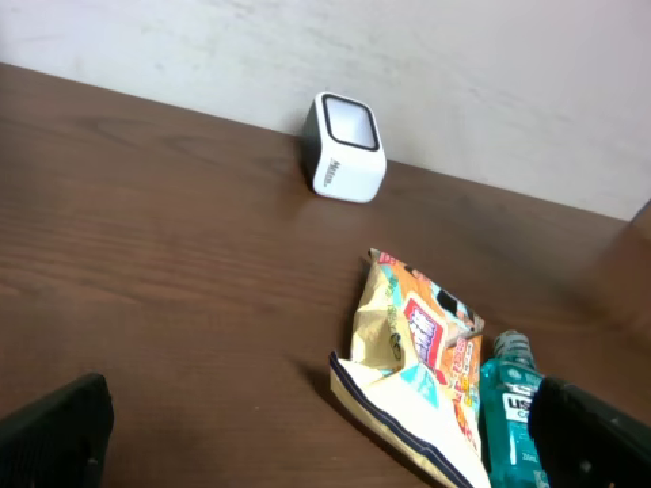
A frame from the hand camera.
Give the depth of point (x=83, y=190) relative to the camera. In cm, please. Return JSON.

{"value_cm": 37.9}

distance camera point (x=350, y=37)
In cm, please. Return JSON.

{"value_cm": 57.6}

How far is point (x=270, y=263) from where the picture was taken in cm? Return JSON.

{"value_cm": 40.2}

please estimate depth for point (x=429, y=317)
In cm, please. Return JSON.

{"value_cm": 34.8}

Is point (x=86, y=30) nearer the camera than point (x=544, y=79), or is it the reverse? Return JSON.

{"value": "point (x=86, y=30)"}

